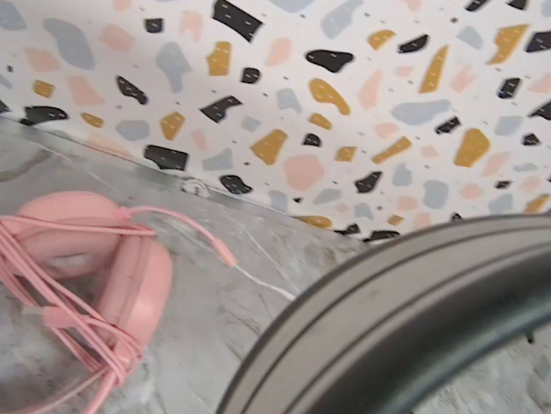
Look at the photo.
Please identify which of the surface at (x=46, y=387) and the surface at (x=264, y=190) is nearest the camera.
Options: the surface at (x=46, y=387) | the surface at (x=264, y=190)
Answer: the surface at (x=46, y=387)
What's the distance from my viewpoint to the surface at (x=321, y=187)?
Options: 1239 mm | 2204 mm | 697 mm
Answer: 697 mm
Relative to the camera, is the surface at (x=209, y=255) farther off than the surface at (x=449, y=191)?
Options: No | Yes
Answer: No
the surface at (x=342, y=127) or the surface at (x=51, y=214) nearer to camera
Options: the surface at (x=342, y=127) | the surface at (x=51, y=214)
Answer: the surface at (x=51, y=214)
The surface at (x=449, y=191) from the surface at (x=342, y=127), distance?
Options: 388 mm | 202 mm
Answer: 202 mm
